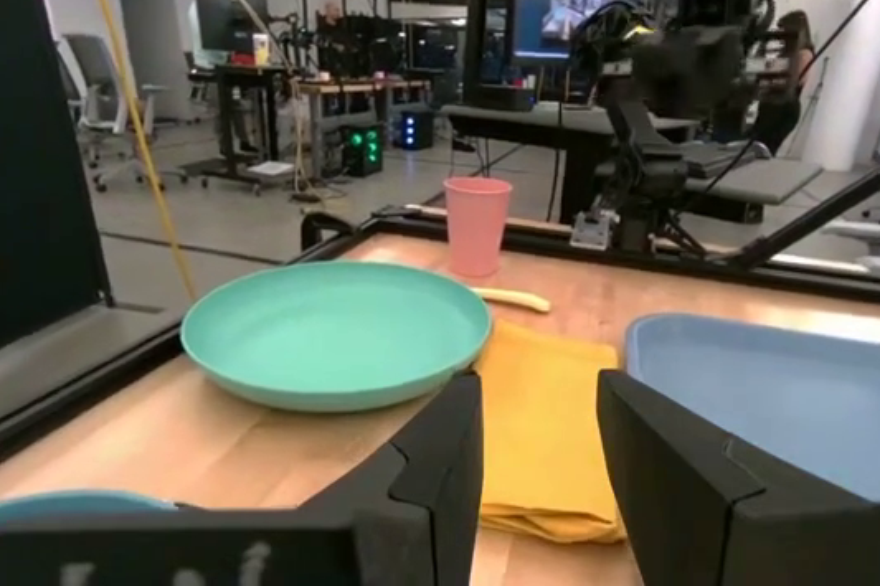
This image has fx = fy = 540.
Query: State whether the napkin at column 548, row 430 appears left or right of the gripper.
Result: right
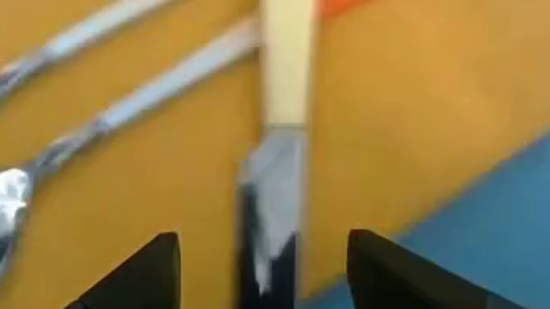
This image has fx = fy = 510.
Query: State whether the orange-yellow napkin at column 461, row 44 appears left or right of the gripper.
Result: right
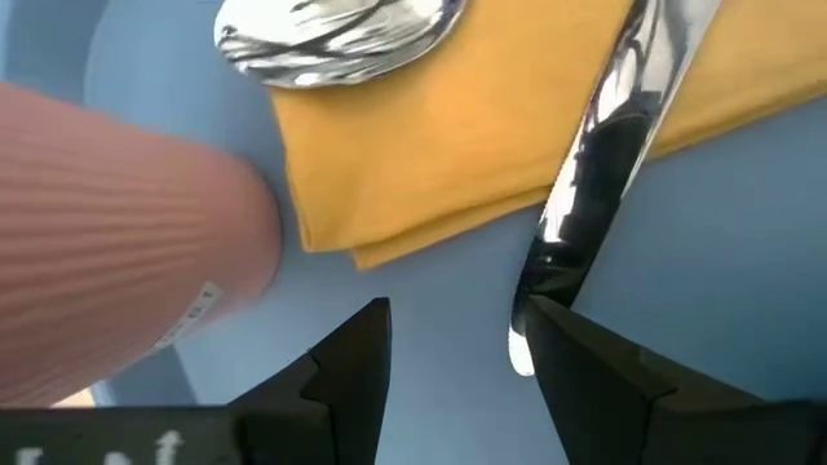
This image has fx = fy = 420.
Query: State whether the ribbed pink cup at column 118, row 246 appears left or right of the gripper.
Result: left
